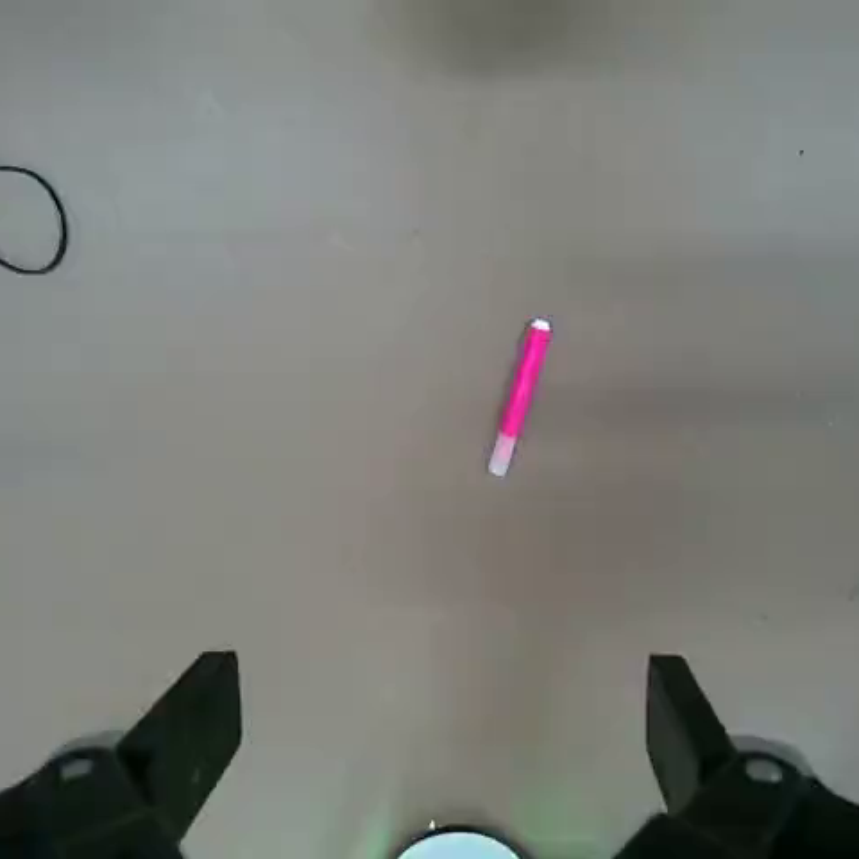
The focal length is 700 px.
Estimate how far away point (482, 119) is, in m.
0.509
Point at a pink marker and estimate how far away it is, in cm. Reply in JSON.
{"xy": [521, 394], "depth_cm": 56.2}
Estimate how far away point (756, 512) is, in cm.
61.5
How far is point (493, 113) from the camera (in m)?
0.508
